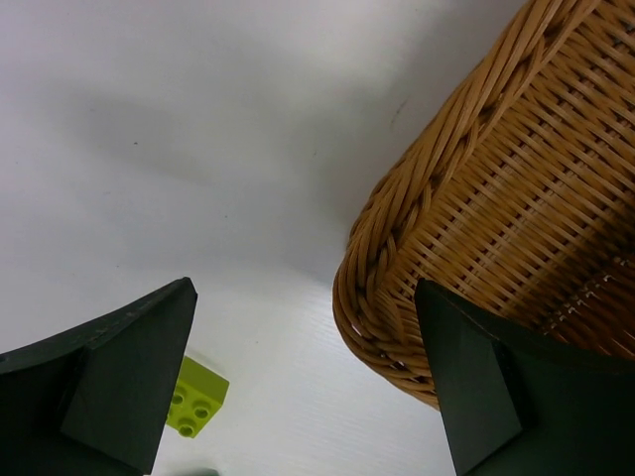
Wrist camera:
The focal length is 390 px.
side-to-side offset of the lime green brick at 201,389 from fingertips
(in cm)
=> Left: 6.0 centimetres
